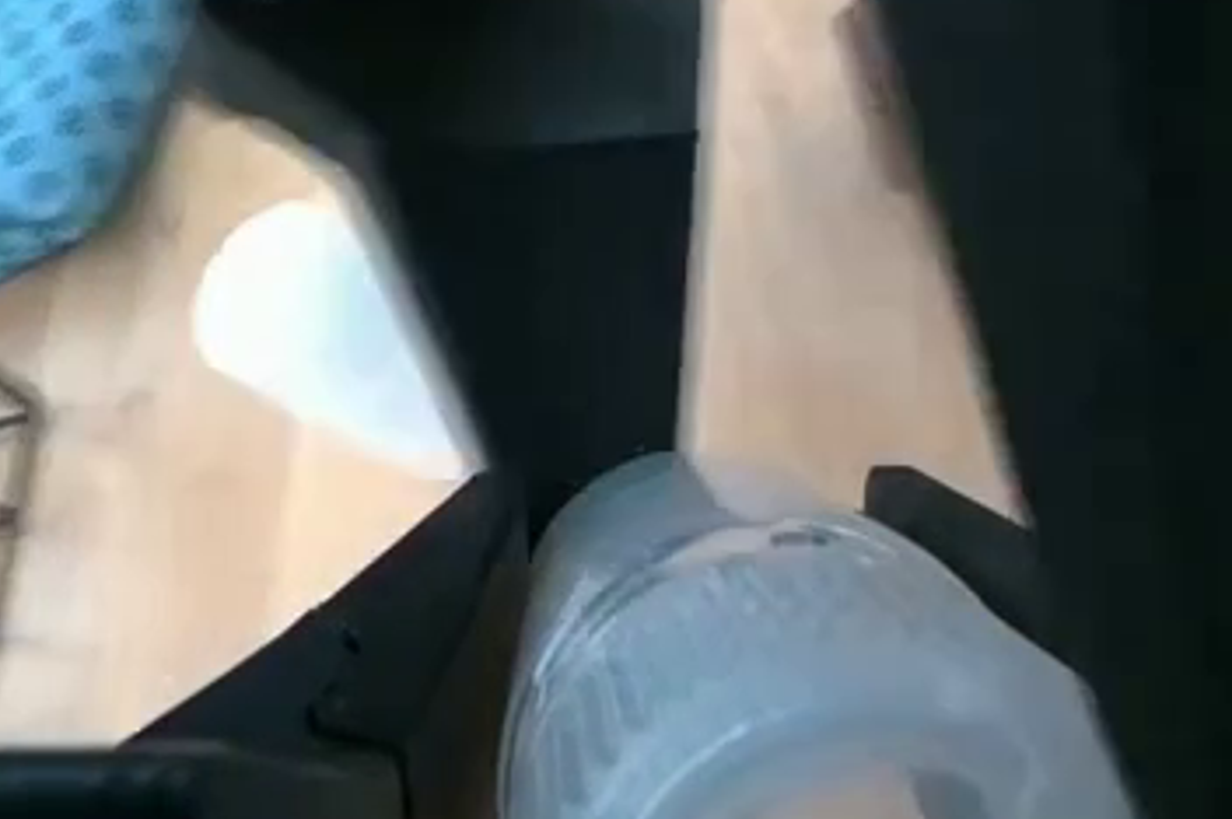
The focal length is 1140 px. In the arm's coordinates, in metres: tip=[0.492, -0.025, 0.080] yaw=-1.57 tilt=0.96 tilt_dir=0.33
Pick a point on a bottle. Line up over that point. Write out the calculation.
Bottle: at (782, 698)
Spot straight below the gripper: (702, 508)
Error right in the image ≈ 0.015 m
Error up in the image ≈ -0.025 m
Image right, in the arm's axes = (cos(yaw), sin(yaw)) = (cos(-1.57), sin(-1.57)) = (0.001, -1.000)
Image up, in the arm's axes = (-sin(yaw), cos(yaw)) = (1.000, 0.001)
Move = error right × image right + error up × image up = 0.015 × (0.001, -1.000) + (-0.025) × (1.000, 0.001) = (-0.025, -0.015) m
Goal = tip + move = (0.492, -0.025) + (-0.025, -0.015) = (0.467, -0.040) m
Length of the move = √((-0.025)² + (-0.015)²) = 0.029 m
Lined up before moving (within 0.02 m)? 0.029 ≥ 0.02, so no
